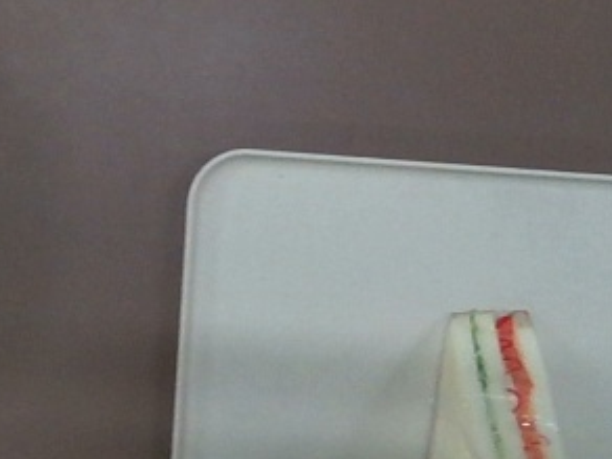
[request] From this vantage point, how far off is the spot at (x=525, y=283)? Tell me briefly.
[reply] I'd say 0.506 m.
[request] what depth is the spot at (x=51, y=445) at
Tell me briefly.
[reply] About 0.488 m from the camera.
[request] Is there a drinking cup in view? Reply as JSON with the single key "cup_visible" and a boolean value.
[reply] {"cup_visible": false}
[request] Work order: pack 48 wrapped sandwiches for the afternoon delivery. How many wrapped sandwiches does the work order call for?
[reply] The work order calls for 48 wrapped sandwiches.
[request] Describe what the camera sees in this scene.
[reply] A pale tray with a rounded corner and a thin raised rim lies on a plain brownish-grey surface. Near the bottom right, a wedge that looks like a wrapped sandwich sits on it, showing white layers with green and red fillings. The rest of the tray in view is empty.
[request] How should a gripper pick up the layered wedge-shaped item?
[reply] Gently, by its sides, without squashing it.
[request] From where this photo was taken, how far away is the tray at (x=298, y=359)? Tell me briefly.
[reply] I'd estimate 0.497 m.
